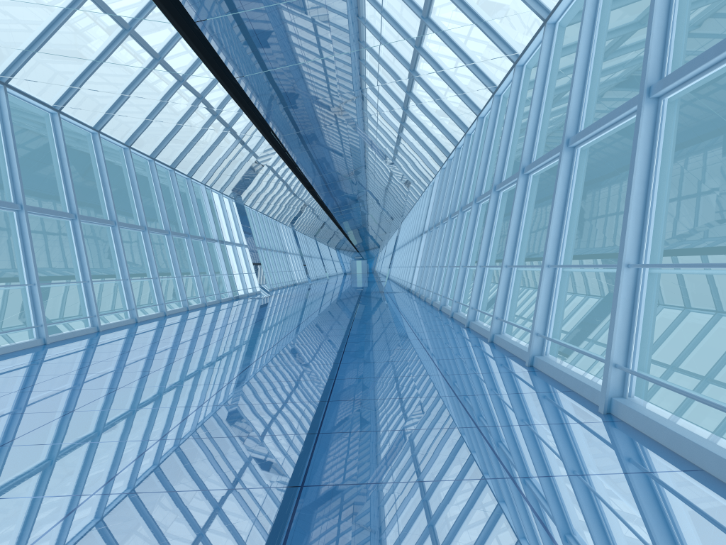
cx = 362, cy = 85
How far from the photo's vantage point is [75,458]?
350cm

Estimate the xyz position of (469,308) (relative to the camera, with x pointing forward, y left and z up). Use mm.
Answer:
(9825, -1747, -3648)

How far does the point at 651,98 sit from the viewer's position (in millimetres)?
4656

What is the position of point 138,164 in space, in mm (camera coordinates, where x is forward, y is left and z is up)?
(35584, 13302, -4721)

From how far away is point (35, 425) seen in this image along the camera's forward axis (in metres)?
4.32

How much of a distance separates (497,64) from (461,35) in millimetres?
2268

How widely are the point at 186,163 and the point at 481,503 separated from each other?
16.9 m

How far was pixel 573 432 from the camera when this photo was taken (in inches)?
142

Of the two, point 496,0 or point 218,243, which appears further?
point 218,243

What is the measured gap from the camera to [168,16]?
6310 mm

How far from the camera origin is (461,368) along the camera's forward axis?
234 inches

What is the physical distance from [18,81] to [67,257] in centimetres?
2439

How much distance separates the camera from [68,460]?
345cm

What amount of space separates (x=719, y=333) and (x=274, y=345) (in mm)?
30891

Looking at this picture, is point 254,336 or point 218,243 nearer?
point 254,336

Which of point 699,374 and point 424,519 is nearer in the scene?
point 424,519

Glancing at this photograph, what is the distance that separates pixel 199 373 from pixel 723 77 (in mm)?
40821

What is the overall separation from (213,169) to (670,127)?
1066 inches

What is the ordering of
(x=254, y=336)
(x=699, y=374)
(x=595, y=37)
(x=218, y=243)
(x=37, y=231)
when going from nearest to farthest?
(x=254, y=336) → (x=218, y=243) → (x=699, y=374) → (x=37, y=231) → (x=595, y=37)

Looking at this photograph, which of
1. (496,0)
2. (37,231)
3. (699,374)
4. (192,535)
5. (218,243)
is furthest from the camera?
(37,231)

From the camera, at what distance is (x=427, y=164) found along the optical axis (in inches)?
826

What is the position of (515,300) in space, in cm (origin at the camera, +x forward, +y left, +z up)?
(1918, -488, -687)

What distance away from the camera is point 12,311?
103 feet
